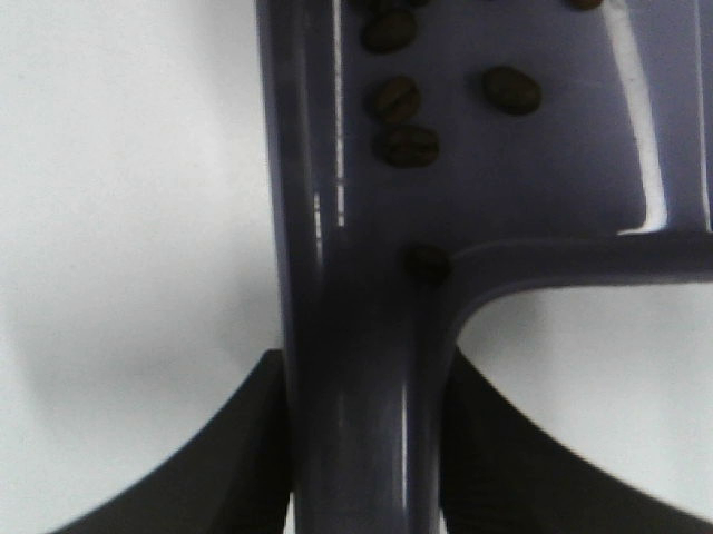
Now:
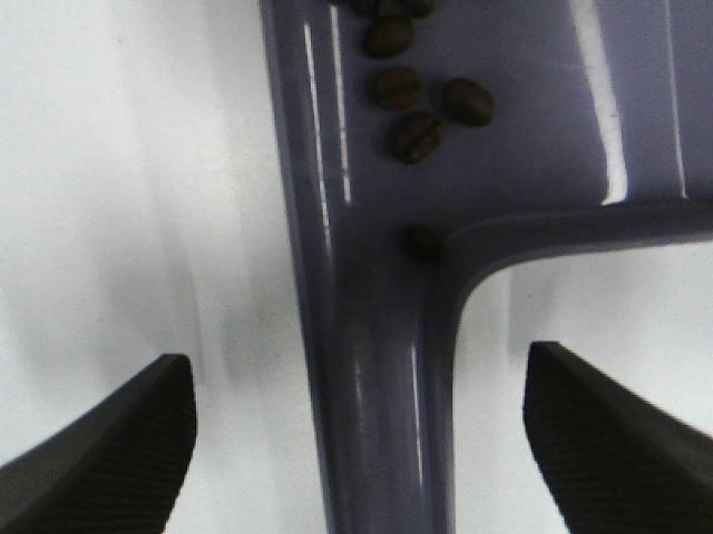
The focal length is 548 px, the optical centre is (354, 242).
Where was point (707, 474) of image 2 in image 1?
on the gripper
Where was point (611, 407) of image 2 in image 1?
on the gripper
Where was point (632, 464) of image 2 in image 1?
on the gripper
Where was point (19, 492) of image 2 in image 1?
on the gripper
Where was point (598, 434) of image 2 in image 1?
on the gripper
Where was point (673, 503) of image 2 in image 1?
on the gripper
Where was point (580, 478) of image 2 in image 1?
on the gripper
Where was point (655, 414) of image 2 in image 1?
on the gripper
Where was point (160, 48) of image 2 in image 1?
out of view
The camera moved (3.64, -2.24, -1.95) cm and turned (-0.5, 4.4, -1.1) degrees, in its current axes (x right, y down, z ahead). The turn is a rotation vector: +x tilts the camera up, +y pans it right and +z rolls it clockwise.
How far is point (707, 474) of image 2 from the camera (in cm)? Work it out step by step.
Same point in image 1: it moves with the camera, so can't triangulate
Depth ≈ 7.0 cm
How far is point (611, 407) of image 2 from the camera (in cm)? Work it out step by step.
Same point in image 1: it moves with the camera, so can't triangulate
Depth ≈ 8.9 cm
